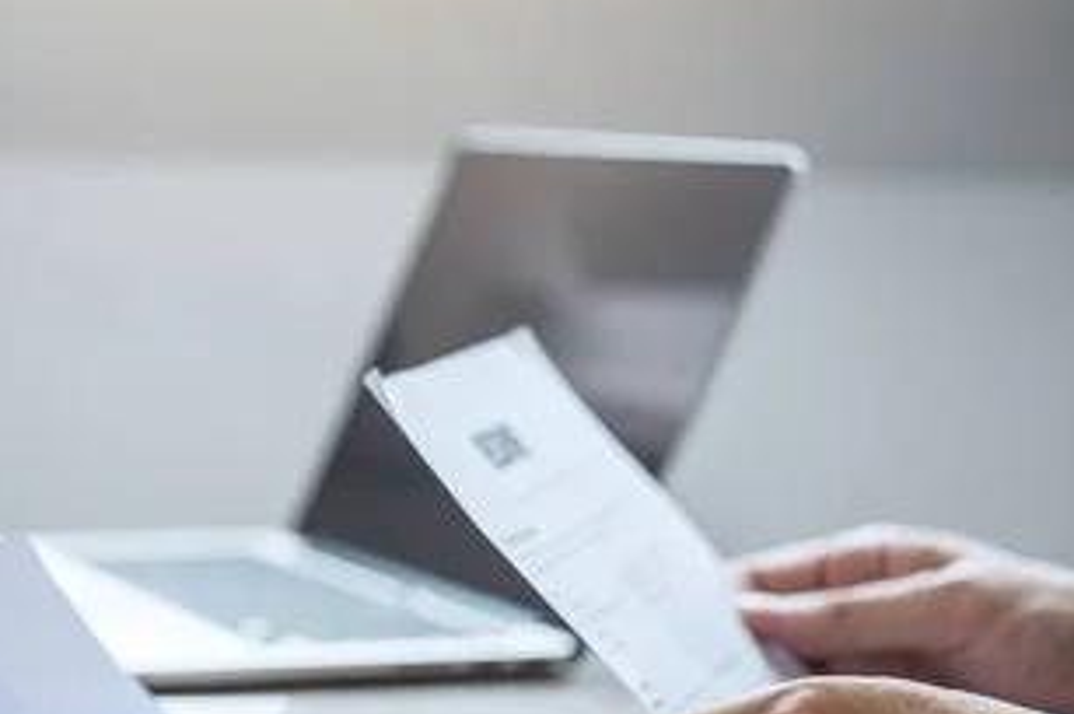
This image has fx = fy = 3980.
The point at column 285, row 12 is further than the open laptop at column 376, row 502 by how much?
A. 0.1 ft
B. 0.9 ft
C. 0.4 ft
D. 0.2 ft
B.
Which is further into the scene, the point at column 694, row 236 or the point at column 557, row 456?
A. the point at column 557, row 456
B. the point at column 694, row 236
B.
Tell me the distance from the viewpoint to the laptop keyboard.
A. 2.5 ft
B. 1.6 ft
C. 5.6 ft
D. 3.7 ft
C.
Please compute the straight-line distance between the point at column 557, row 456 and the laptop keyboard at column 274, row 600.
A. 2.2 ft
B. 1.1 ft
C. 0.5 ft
B.
